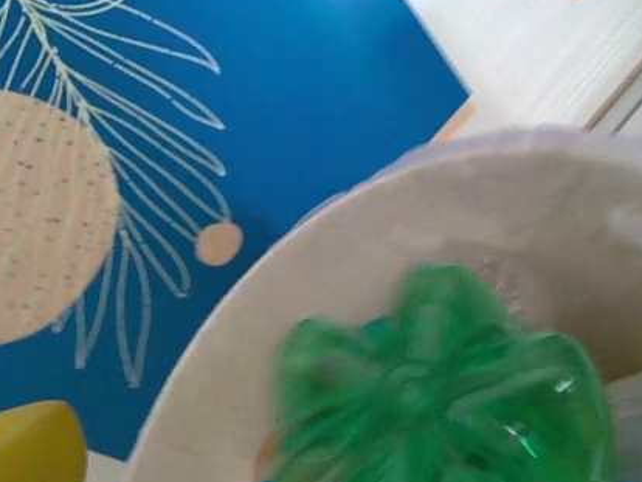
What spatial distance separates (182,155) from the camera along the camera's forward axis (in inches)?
16.35

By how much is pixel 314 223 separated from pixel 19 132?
0.675ft

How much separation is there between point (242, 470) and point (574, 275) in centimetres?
17.6

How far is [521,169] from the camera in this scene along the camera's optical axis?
0.714ft

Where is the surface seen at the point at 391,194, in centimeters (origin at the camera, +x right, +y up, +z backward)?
(3.0, 2.0, -25.4)

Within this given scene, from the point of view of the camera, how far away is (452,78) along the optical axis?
48.7 centimetres

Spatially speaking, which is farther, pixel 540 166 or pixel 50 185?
pixel 50 185

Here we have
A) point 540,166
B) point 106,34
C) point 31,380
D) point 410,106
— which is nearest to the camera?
point 540,166

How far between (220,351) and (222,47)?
209 mm

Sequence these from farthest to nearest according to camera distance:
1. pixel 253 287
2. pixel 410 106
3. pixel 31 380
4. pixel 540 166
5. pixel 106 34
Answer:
pixel 410 106 → pixel 31 380 → pixel 106 34 → pixel 253 287 → pixel 540 166

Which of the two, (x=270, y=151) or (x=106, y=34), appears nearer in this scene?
(x=106, y=34)

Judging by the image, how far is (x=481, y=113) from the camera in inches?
20.39

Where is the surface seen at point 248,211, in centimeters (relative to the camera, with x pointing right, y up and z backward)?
(-5.3, 2.2, -45.8)

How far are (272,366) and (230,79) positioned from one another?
20.4cm

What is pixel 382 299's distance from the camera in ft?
0.989

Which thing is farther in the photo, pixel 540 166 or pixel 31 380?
pixel 31 380

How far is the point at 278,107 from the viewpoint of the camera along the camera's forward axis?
0.431 meters

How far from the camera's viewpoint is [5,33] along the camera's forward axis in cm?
33.6

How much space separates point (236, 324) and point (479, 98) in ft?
1.079

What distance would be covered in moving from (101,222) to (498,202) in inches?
10.77

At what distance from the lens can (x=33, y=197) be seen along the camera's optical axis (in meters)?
0.383

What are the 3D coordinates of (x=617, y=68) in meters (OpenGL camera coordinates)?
(0.291, 0.168, -0.570)

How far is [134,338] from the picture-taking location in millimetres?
461
